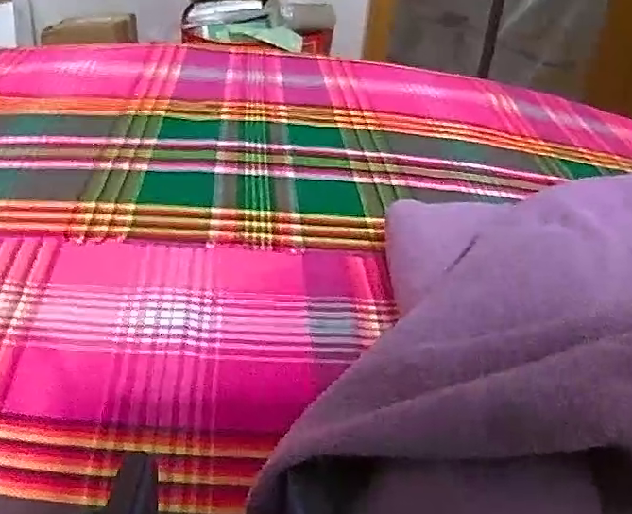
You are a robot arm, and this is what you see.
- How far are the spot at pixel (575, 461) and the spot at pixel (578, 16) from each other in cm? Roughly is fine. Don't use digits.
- One hundred eighty-eight centimetres
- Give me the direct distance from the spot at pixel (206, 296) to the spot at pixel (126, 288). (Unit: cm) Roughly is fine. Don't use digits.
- Three centimetres
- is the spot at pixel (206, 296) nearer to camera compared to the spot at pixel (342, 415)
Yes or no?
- No
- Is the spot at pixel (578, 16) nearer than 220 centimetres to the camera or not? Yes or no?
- Yes
